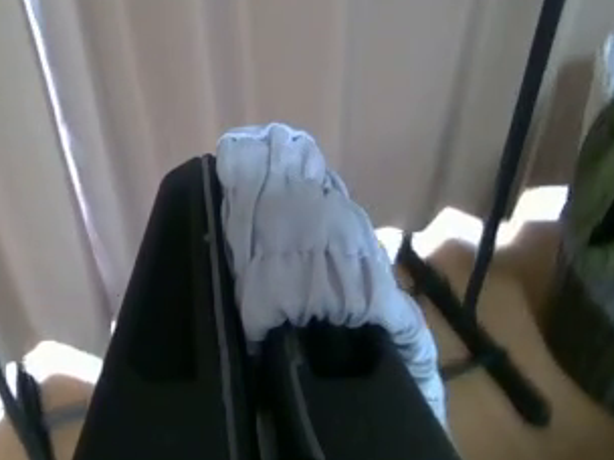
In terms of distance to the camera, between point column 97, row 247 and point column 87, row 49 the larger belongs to point column 97, row 247.
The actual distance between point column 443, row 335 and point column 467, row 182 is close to 281 millimeters.
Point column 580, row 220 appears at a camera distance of 910 millimeters.
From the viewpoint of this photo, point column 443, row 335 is 1201 millimeters away.
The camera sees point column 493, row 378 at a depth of 1141 millimeters.
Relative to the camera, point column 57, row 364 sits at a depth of 1106 millimeters.
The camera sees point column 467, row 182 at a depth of 1264 millimeters.
